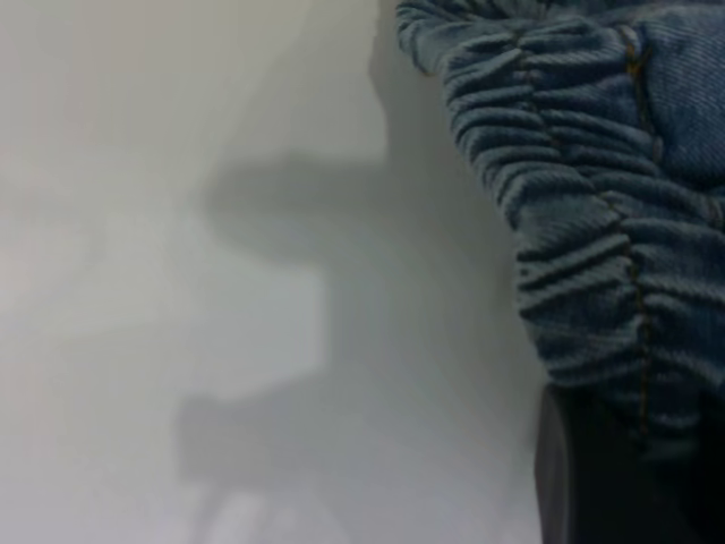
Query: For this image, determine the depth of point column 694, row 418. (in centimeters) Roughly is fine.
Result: 11 cm or so.
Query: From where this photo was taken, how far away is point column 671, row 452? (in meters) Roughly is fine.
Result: The depth is 0.11 m.
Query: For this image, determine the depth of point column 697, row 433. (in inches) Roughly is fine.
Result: Its depth is about 4 in.
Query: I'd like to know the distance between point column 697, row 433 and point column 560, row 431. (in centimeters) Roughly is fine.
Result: Estimated: 2 cm.
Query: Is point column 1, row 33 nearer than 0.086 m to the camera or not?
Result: No
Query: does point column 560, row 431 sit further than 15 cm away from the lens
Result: No
